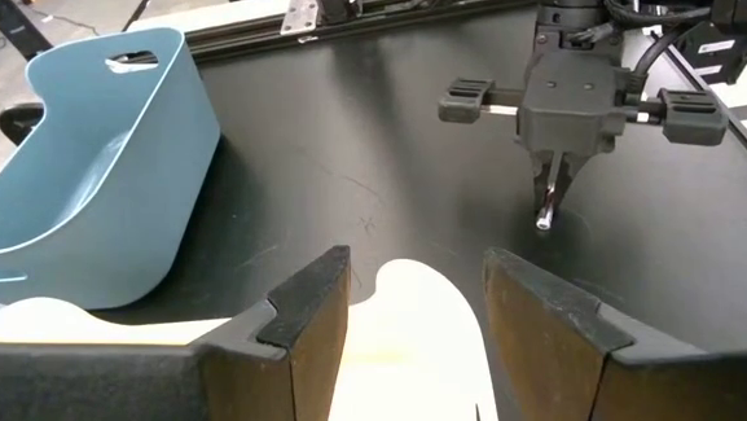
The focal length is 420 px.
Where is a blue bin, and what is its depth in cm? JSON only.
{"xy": [75, 219], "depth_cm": 27.7}
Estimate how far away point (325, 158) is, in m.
0.44
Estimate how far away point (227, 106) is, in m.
0.53
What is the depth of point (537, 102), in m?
0.25
